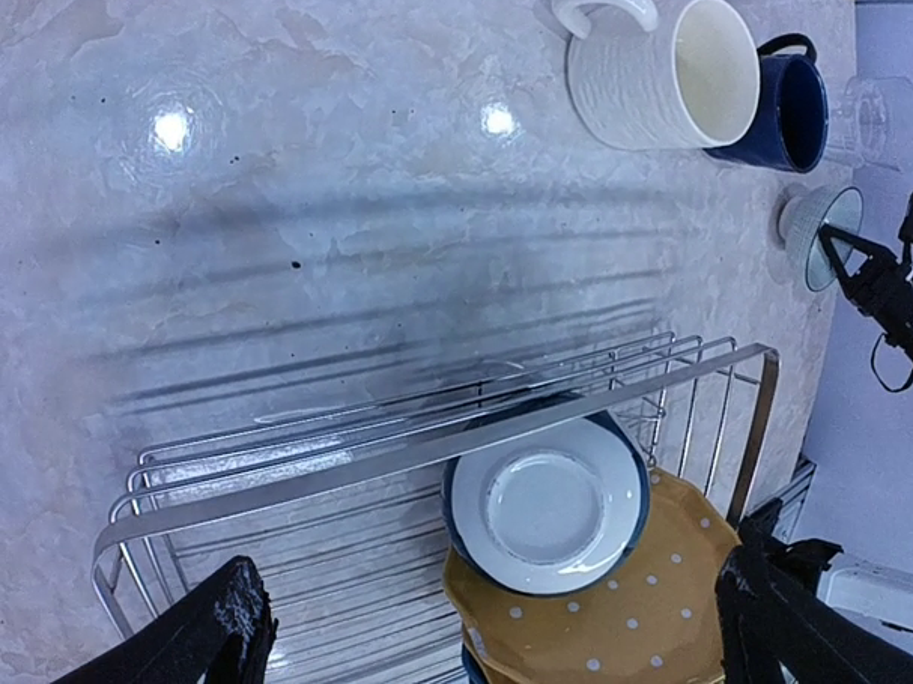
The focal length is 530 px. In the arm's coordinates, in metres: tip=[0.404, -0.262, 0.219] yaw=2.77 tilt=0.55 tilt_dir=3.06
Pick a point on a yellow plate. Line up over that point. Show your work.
Yellow plate: pixel (643, 624)
Where the gripper would land: (281, 323)
Gap right in the picture ~ 0.138 m
Gap up in the picture ~ -0.167 m
Picture right, in the arm's axes = (cos(yaw), sin(yaw)) = (cos(2.77), sin(2.77)) = (-0.932, 0.363)
Picture up, in the arm's axes = (-sin(yaw), cos(yaw)) = (-0.363, -0.932)
Move = gap right * picture right + gap up * picture up = 0.138 * (-0.932, 0.363) + (-0.167) * (-0.363, -0.932) = (-0.068, 0.206) m
Target = tip + move = (0.404, -0.262) + (-0.068, 0.206) = (0.336, -0.056) m
Distance to move = sqrt((-0.068)**2 + 0.206**2) = 0.217 m
Lined up before moving (within 0.02 m)? 0.217 >= 0.02, so no
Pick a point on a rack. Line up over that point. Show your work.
Rack: pixel (319, 477)
Where the gripper would land: (281, 323)
Gap right in the picture ~ -0.009 m (as if seen from straight overhead; perspective puts the point's pixel right of the landing spot)
Gap up in the picture ~ -0.031 m
Picture right, in the arm's axes = (cos(yaw), sin(yaw)) = (cos(2.77), sin(2.77)) = (-0.932, 0.363)
Picture up, in the arm's axes = (-sin(yaw), cos(yaw)) = (-0.363, -0.932)
Move = gap right * picture right + gap up * picture up = -0.009 * (-0.932, 0.363) + (-0.031) * (-0.363, -0.932) = (0.020, 0.026) m
Target = tip + move = (0.404, -0.262) + (0.020, 0.026) = (0.424, -0.236) m
Distance to move = sqrt(0.020**2 + 0.026**2) = 0.033 m
Lined up before moving (within 0.02 m)? 0.033 >= 0.02, so no
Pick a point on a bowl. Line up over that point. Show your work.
Bowl: pixel (546, 507)
Where the gripper would land: (281, 323)
Gap right in the picture ~ 0.087 m
Gap up in the picture ~ -0.075 m
Picture right, in the arm's axes = (cos(yaw), sin(yaw)) = (cos(2.77), sin(2.77)) = (-0.932, 0.363)
Picture up, in the arm's axes = (-sin(yaw), cos(yaw)) = (-0.363, -0.932)
Move = gap right * picture right + gap up * picture up = 0.087 * (-0.932, 0.363) + (-0.075) * (-0.363, -0.932) = (-0.054, 0.101) m
Target = tip + move = (0.404, -0.262) + (-0.054, 0.101) = (0.350, -0.161) m
Distance to move = sqrt((-0.054)**2 + 0.101**2) = 0.115 m
Lined up before moving (within 0.02 m)? 0.115 >= 0.02, so no
